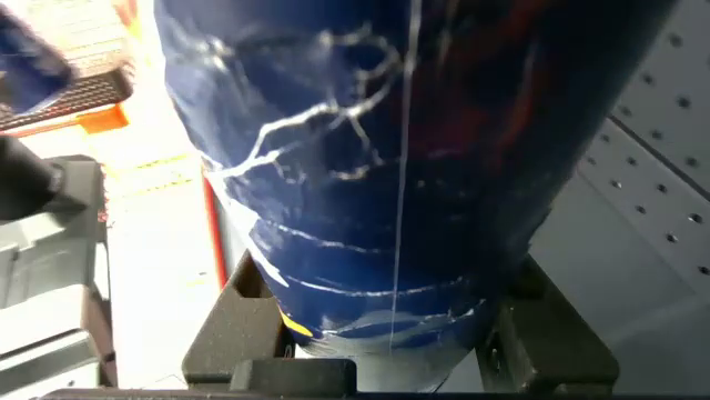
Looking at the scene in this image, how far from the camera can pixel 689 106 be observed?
0.693 ft

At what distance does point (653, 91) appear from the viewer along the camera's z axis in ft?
0.743

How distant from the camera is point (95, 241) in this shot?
0.421m

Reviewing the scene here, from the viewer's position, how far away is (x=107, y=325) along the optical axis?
39.0 cm

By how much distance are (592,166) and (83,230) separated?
20.93 inches

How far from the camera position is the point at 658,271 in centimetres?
25.2

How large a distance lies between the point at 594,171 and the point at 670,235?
0.066 metres

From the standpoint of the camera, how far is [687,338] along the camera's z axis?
228mm

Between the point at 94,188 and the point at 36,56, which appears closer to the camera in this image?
the point at 36,56

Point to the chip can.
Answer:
(377, 167)

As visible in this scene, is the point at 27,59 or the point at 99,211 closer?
the point at 27,59

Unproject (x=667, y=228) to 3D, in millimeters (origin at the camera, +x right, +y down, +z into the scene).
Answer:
(213, 18, 247)

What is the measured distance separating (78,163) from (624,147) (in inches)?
23.60

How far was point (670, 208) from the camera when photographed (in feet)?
0.790

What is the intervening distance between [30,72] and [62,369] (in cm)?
27.5

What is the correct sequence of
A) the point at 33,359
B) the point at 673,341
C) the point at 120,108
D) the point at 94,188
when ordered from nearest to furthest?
the point at 673,341 → the point at 33,359 → the point at 94,188 → the point at 120,108

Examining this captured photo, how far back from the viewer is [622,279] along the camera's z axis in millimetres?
252

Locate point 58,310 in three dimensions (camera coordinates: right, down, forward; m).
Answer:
(-0.302, 0.110, 0.367)
